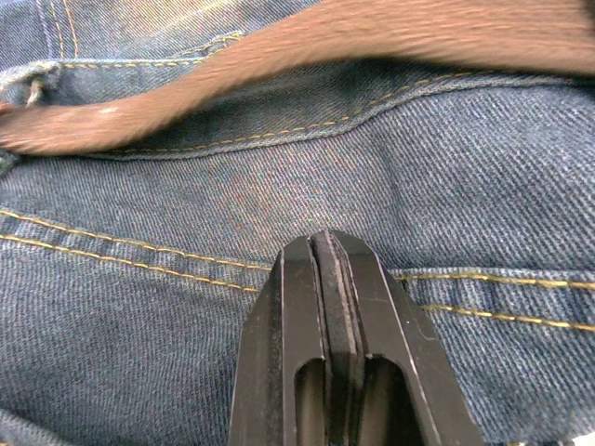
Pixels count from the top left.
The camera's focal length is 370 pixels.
<question>Find the distance between point (120, 334) and the camera. A rough figure will do.</question>
<answer>10 centimetres</answer>
<question>Verify: point (547, 129) has smaller depth from the camera than point (221, 143).</question>
<answer>Yes</answer>
<question>What's the range from the camera to point (263, 68)? A rough figure will do.</question>
<answer>9 centimetres</answer>
